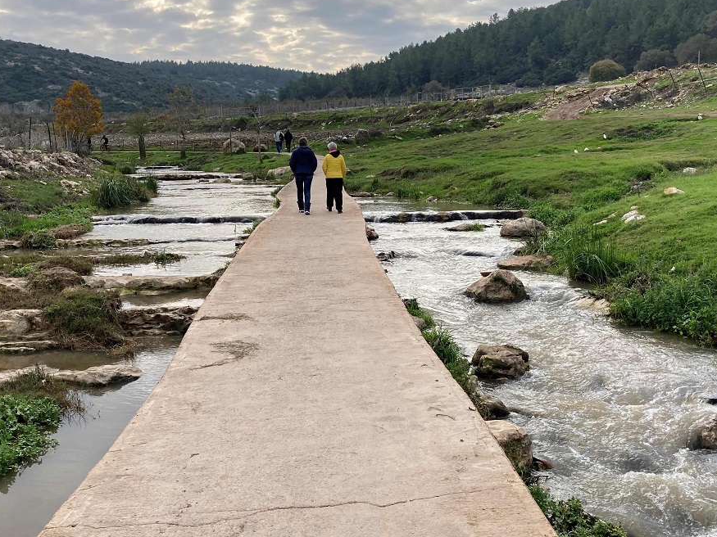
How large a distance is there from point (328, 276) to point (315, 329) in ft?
8.62

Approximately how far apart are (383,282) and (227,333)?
104 inches

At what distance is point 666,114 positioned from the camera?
3467 cm

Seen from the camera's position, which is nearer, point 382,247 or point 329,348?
point 329,348

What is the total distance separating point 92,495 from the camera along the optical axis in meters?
3.65

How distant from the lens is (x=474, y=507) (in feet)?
11.3

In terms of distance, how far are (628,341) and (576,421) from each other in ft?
9.49

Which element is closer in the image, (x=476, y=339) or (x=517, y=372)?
(x=517, y=372)

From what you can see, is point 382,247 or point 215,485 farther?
point 382,247

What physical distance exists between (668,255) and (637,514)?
7.60 meters

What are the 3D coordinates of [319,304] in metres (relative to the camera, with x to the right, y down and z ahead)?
(-0.42, 0.40, 7.70)

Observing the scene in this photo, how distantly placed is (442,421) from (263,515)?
1.47 metres

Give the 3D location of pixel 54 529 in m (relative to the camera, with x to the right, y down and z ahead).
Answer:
(-1.42, 1.22, 3.34)

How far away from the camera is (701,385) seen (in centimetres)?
747

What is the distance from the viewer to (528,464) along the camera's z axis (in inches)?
213

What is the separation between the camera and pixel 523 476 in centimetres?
526

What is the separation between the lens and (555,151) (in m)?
29.7

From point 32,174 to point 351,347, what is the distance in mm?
24836

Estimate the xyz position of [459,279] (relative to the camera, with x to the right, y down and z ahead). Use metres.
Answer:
(1.89, 0.21, 13.25)

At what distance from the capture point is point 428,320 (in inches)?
375

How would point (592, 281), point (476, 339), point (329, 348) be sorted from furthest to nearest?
point (592, 281) > point (476, 339) > point (329, 348)

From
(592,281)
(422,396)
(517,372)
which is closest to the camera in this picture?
(422,396)

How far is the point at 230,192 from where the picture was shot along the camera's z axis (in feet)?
102
